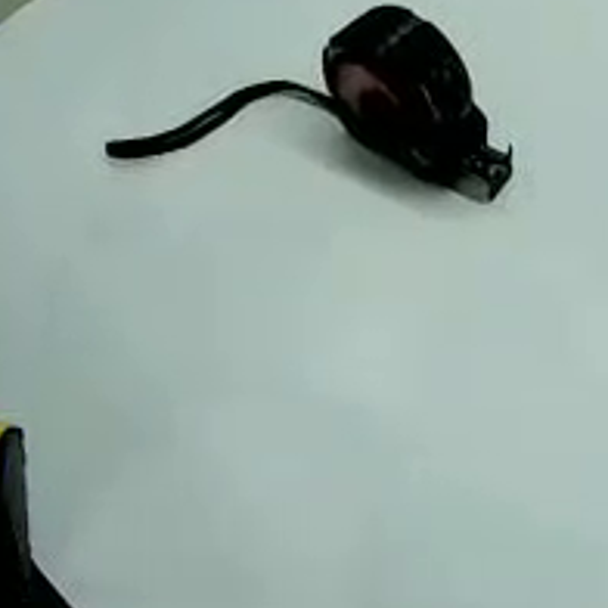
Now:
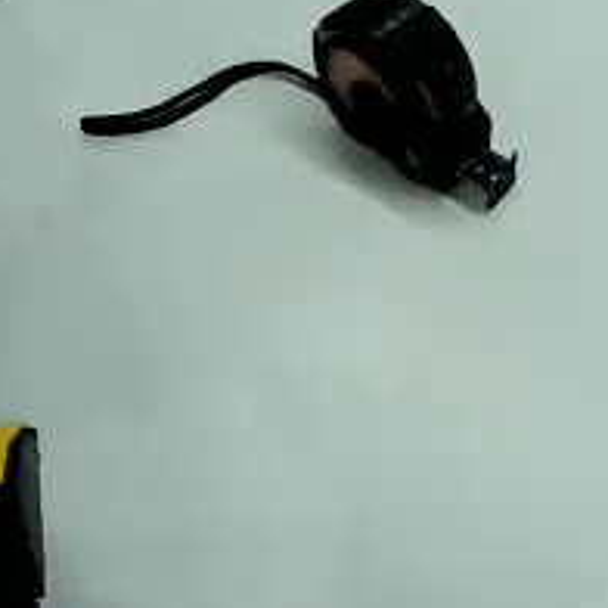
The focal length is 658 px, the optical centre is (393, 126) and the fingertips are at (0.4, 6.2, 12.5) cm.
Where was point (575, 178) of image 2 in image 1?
[570, 176]
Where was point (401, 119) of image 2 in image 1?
[405, 119]
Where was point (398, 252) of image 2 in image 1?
[408, 254]
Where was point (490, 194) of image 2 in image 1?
[491, 185]
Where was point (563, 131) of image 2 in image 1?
[558, 133]
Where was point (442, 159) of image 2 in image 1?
[445, 157]
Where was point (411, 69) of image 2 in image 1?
[413, 77]
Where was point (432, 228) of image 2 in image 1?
[440, 223]
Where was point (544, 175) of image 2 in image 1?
[541, 177]
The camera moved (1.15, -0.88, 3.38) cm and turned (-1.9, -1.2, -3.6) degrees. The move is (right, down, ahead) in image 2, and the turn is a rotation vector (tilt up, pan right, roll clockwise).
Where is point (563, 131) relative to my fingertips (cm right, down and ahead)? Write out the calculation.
In image 1: (558, 133)
Lens distortion: too large to triangulate
Depth by eye: about 35.4 cm
Right of the camera: about 9.3 cm
Down from the camera: about 0.3 cm
Offset = (right, down, depth) - fingertips = (9.3, 0.3, 35.4) - (0.4, 6.2, 12.5) = (8.9, -5.9, 22.9) cm
Between the fingers? no
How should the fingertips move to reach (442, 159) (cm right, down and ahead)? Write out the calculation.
In image 1: (445, 157)
Lens distortion: small
Corrected for the turn = (445, 157) rotated by (1.9, 1.2, 3.6) degrees = (457, 139)
Parallax in y = 139 - 159 = -20 px
Pixels from centre = 139 - 126 = 13 px
Depth = (focal length * move down - pixels from centre * move ahead) / parallax = (658 * (-0.88) - 13 * 3.38) / (-20) = (-579.04 - 43.94) / (-20) = -622.98 / (-20) = 31.1 cm
Right of the camera = (x - centre x) * depth / focal length = (442 - 393) * 31.1 / 658 = 2.3 cm
Down from the camera = (y - centre y) * depth / focal length = (159 - 126) * 31.1 / 658 = 1.6 cm
Offset = (right, down, depth) - fingertips = (2.3, 1.6, 31.1) - (0.4, 6.2, 12.5) = (1.9, -4.6, 18.6) cm
Between the fingers? no
